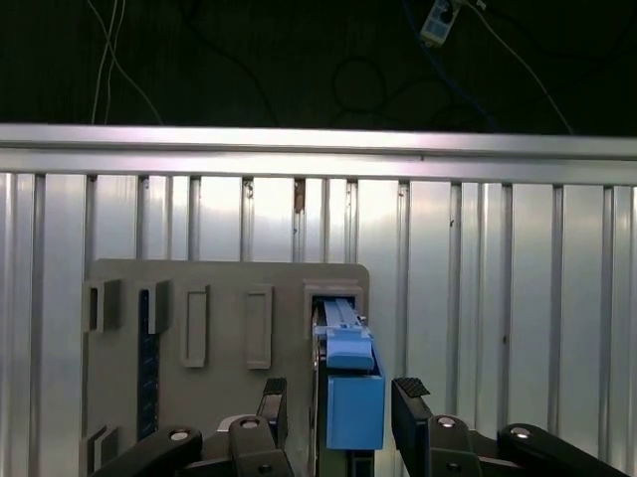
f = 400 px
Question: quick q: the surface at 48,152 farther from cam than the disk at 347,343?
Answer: Yes.

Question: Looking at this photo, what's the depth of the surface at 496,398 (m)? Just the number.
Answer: 0.300

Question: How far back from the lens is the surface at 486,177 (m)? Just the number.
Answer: 0.301

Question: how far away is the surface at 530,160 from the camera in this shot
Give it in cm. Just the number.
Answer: 30.1

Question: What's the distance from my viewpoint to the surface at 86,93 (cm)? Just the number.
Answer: 114.0

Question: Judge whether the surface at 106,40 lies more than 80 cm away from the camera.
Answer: Yes.

